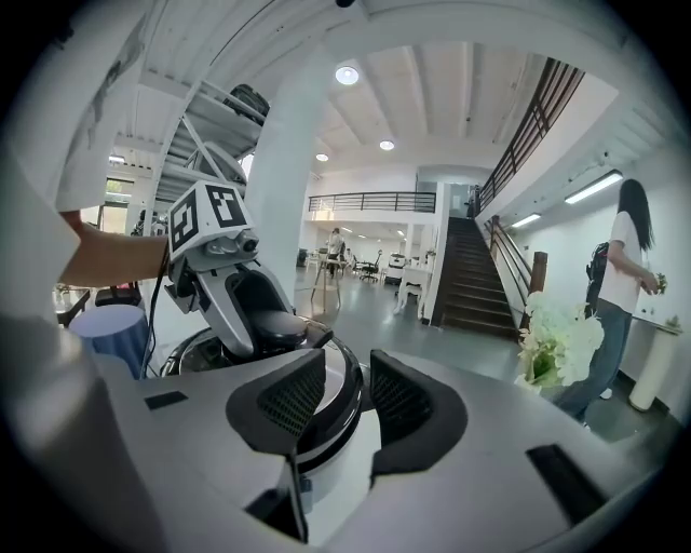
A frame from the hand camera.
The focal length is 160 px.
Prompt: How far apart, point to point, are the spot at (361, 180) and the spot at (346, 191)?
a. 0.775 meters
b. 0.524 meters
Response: a

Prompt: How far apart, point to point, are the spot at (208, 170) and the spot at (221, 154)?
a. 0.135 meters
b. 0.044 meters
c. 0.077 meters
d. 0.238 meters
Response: a

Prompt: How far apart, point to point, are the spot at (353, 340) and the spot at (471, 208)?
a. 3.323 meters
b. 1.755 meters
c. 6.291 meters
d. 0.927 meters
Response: c

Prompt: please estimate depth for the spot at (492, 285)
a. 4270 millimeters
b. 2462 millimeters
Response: b

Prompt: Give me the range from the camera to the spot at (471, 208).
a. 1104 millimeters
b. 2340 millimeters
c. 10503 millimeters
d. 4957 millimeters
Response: d

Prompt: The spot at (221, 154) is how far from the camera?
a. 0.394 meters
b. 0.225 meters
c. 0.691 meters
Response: c

